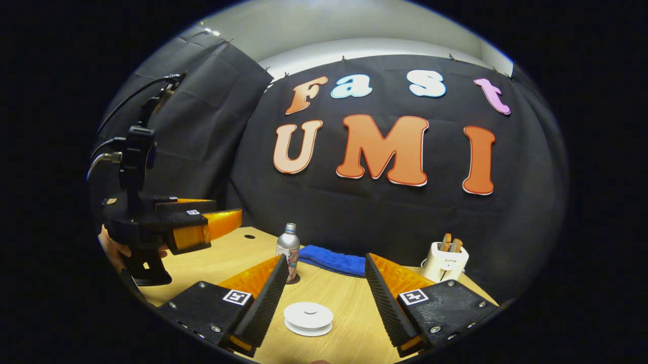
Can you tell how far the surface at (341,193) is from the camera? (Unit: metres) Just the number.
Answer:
0.69
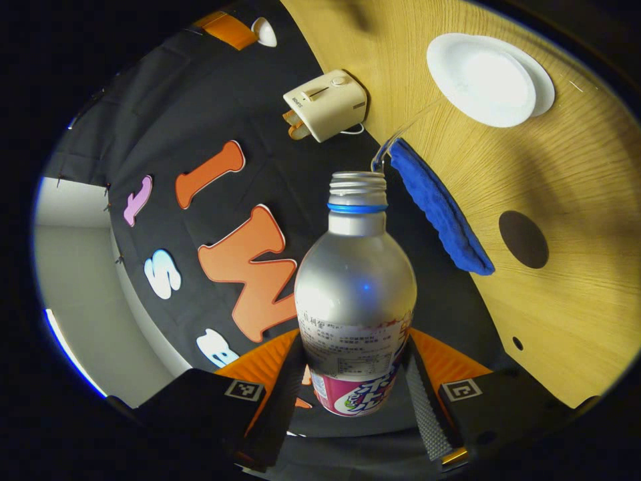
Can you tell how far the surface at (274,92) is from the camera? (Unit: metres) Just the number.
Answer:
0.49
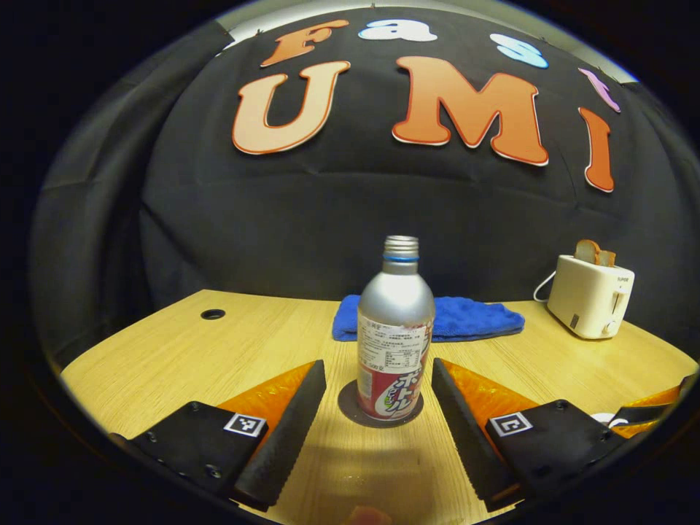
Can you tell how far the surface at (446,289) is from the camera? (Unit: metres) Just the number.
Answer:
0.46
